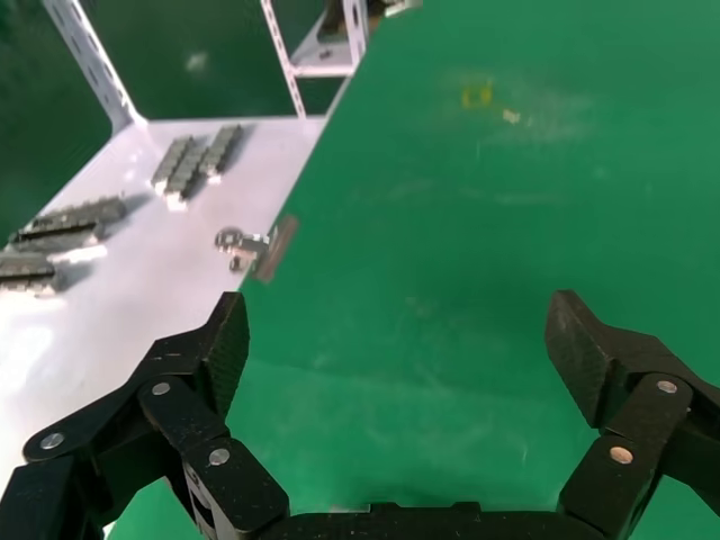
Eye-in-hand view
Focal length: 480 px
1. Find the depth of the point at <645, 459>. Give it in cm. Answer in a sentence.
From the lens, the point at <645, 459> is about 8.6 cm away.
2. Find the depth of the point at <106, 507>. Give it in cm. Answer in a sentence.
From the lens, the point at <106, 507> is about 10.1 cm away.
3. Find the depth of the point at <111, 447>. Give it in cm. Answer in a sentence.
From the lens, the point at <111, 447> is about 9.6 cm away.
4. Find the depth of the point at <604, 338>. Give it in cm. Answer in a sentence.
From the lens, the point at <604, 338> is about 12.9 cm away.
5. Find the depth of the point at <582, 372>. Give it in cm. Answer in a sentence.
From the lens, the point at <582, 372> is about 13.6 cm away.
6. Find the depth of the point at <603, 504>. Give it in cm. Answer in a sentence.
From the lens, the point at <603, 504> is about 7.7 cm away.
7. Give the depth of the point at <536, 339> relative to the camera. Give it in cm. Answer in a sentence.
The point at <536, 339> is at a depth of 29.9 cm.
